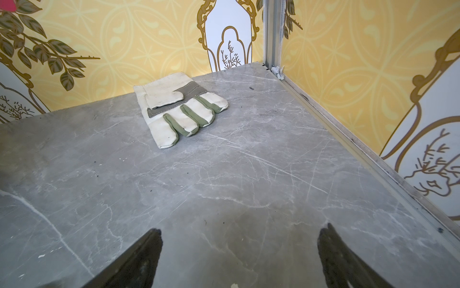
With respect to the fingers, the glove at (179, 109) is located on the left.
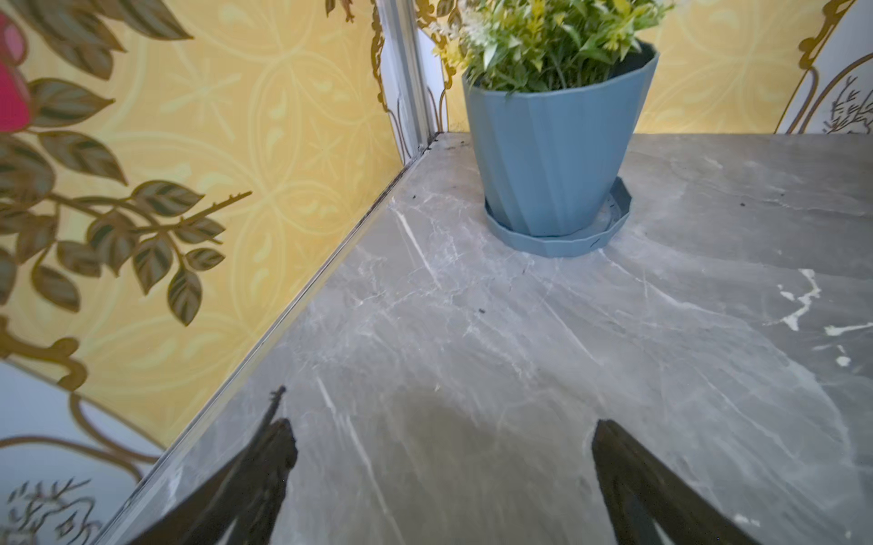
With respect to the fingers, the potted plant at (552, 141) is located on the right.
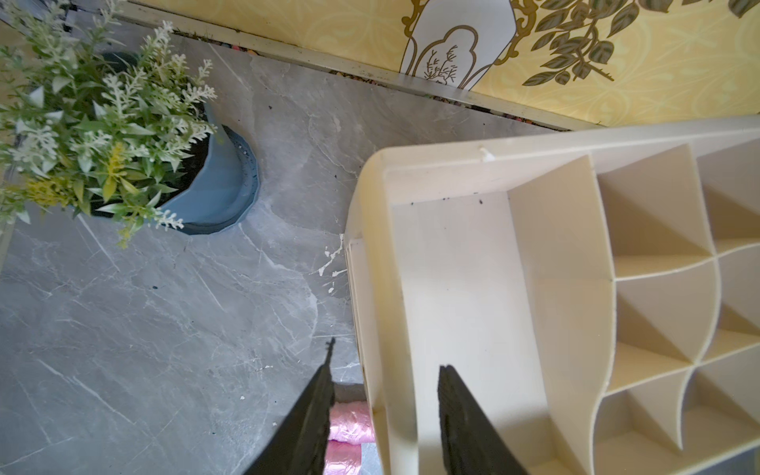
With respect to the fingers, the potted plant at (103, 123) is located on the left.
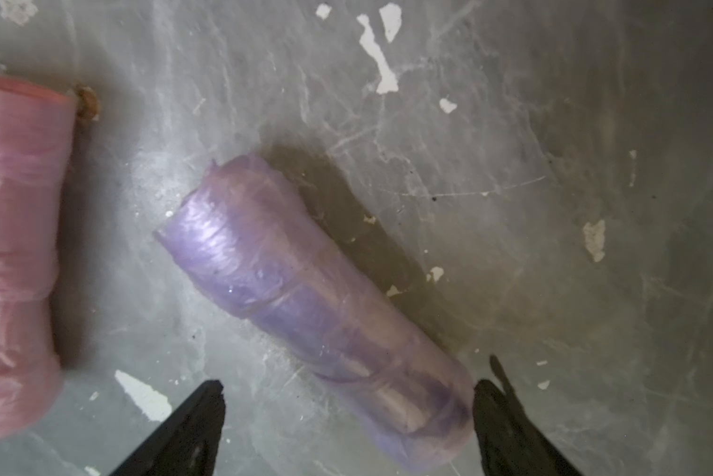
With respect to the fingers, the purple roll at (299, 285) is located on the left.
